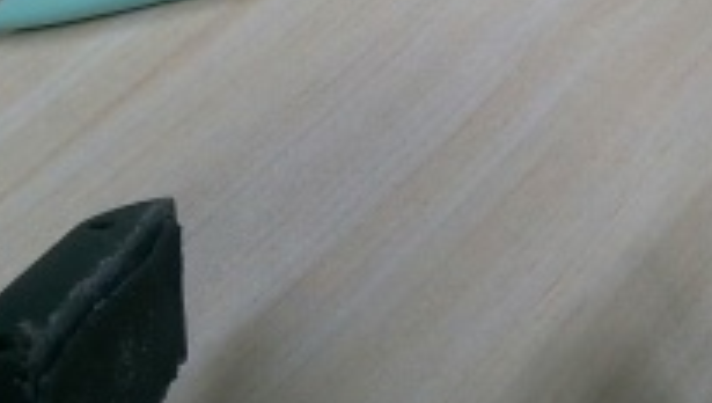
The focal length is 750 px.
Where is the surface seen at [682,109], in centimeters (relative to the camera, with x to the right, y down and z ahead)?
(5.9, -1.7, 13.1)

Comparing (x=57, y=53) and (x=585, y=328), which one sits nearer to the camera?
(x=585, y=328)

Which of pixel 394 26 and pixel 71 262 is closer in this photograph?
pixel 71 262

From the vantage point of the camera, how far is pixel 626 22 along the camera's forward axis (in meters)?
0.139

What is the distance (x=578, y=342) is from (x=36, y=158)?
94mm

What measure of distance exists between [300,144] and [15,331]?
6.9 centimetres

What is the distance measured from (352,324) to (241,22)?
0.198 ft

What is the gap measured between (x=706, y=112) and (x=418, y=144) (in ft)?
0.173

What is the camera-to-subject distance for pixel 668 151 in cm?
12.8

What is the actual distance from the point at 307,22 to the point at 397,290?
54 millimetres

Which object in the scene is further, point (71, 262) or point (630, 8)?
point (630, 8)

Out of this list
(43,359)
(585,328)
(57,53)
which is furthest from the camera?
(57,53)

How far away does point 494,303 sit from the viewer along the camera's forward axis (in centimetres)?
11.8

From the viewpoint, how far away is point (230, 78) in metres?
0.135

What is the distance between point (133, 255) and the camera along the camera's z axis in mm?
82

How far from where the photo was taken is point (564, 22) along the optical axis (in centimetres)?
13.9

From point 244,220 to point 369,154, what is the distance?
24mm

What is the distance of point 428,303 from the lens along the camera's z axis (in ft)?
0.386

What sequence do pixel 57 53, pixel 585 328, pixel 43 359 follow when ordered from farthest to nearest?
pixel 57 53 → pixel 585 328 → pixel 43 359

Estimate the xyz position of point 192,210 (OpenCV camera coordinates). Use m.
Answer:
(-0.026, 0.001, 0.125)

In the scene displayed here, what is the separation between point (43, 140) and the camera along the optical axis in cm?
13.0

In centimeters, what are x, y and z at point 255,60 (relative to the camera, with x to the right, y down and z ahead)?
(-1.8, -2.5, 13.6)

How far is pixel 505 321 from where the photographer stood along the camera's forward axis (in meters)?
0.116
